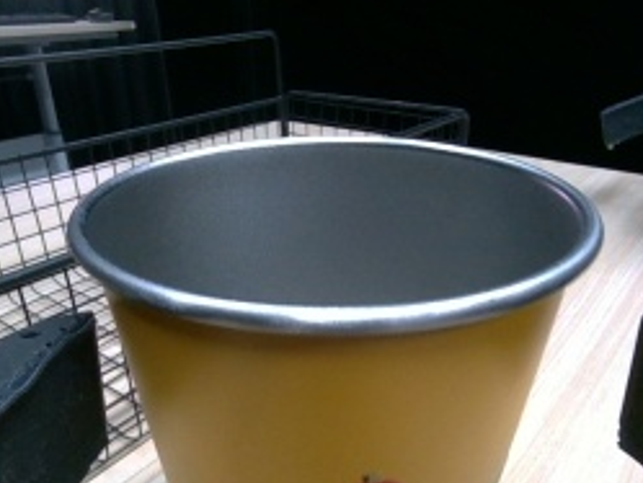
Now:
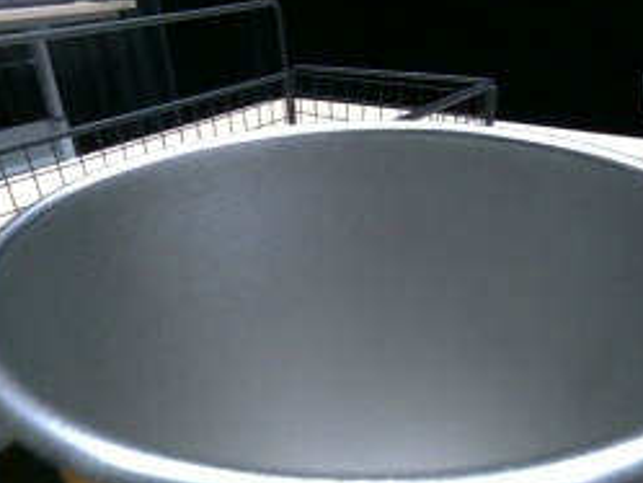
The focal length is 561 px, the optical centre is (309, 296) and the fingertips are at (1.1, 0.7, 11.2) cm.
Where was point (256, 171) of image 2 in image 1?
[260, 170]
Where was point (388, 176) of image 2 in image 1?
[361, 178]
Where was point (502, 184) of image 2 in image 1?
[444, 184]
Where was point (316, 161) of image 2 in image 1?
[304, 164]
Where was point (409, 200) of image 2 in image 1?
[376, 196]
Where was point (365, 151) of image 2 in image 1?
[342, 157]
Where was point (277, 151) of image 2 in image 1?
[275, 156]
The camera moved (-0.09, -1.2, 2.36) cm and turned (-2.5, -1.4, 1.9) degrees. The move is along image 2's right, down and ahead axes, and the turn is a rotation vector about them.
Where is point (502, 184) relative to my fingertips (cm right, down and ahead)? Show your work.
In image 1: (444, 184)
Lens distortion: small
With the camera's turn undone = (444, 184) rotated by (2.5, 1.4, -1.9) degrees = (456, 153)
Disparity in x = 456 - 502 = -46 px
Pixels from centre = 456 - 309 = 147 px
Depth = (focal length · move right - pixels from centre · move ahead) / disparity = (561 · (-0.09) - 147 · 2.36) / (-46) = (-50.49 - 346.92) / (-46) = -397.41 / (-46) = 8.6 cm
Right of the camera = (x - centre x) · depth / focal length = (502 - 309) · 8.6 / 561 = 3.0 cm
Down from the camera = (y - centre y) · depth / focal length = (184 - 296) · 8.6 / 561 = -1.7 cm
Offset = (right, down, depth) - fingertips = (3.0, -1.7, 8.6) - (1.1, 0.7, 11.2) = (1.9, -2.4, -2.6) cm
Would the fingertips close on that exact spot? no
